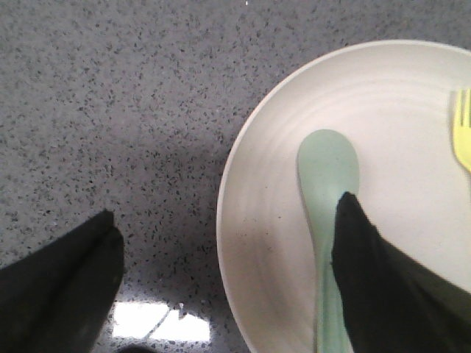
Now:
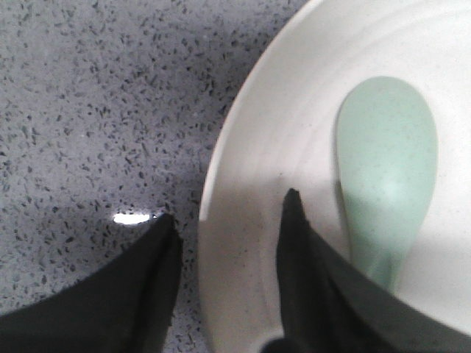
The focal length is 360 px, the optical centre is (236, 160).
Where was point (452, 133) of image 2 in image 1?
[368, 162]
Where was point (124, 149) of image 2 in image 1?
[164, 178]
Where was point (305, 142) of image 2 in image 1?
[277, 169]
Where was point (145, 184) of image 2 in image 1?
[177, 199]
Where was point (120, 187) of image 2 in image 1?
[162, 202]
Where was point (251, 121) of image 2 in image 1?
[242, 153]
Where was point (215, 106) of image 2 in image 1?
[221, 150]
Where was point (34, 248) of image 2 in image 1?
hidden
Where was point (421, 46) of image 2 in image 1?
[341, 112]
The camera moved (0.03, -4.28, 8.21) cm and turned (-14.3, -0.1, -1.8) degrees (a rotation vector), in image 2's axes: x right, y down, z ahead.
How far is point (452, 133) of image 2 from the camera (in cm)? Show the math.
Same point in image 1: (368, 162)
Lens distortion: small
Without the rotation = (368, 162) rotated by (14.3, 0.1, 1.8) degrees = (374, 75)
Disparity in x = 374 - 452 = -78 px
Pixels from centre = 374 - 236 = 138 px
Depth = (focal length × move right - pixels from centre × move ahead) / disparity = (360 × 0.03 - 138 × 8.21) / (-78) = (10.8 - 1132.98) / (-78) = -1122.18 / (-78) = 14.4 cm
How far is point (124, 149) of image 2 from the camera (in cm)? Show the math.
Same point in image 1: (164, 178)
Lens distortion: small
Without the rotation = (164, 178) rotated by (14.3, 0.1, 1.8) degrees = (164, 85)
Disparity in y = 85 - 149 = -64 px
Pixels from centre = 85 - 160 = -75 px
Depth = (focal length × move down - pixels from centre × move ahead) / disparity = (360 × (-4.28) - (-75) × 8.21) / (-64) = (-1540.8 - (-615.75)) / (-64) = -925.05 / (-64) = 14.5 cm
